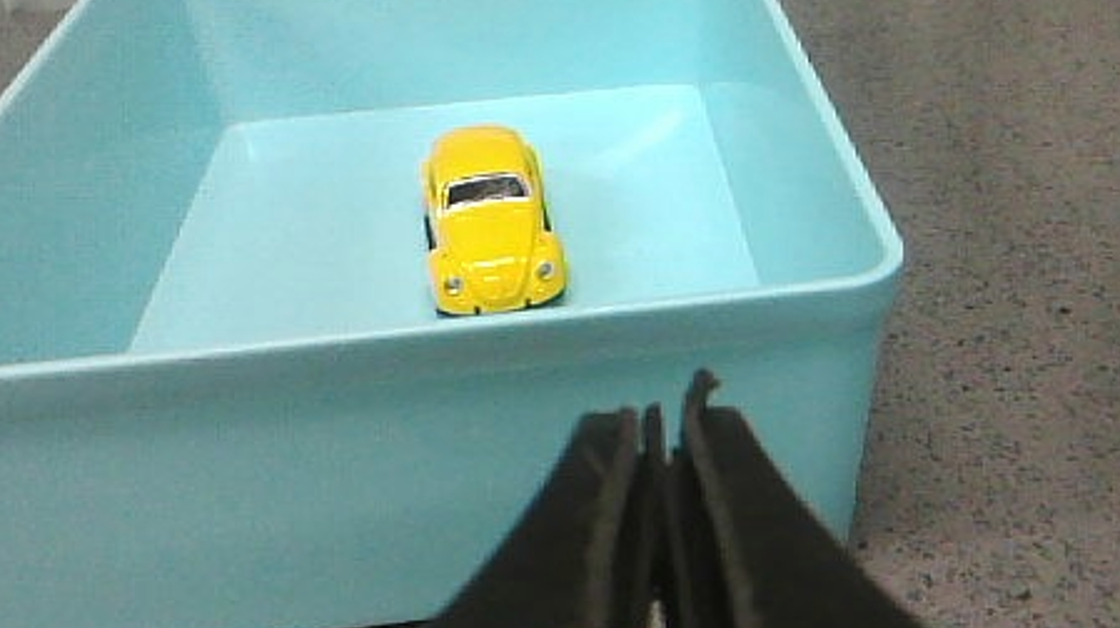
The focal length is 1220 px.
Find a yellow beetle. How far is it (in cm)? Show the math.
Pixel: (495, 260)
Edges: (425, 225), (546, 212)
Size in the image = sqrt((546 - 425)^2 + (225 - 212)^2) = 122 px
Actual size ≈ 4.3 cm
Distance = focal length * actual size / size in the image = 1220 * 4.3 / 122 = 43.0 cm
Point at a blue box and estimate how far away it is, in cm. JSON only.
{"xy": [173, 409], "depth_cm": 26.3}
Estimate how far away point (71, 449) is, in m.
0.27
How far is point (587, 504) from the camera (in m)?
0.10
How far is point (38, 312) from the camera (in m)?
0.36
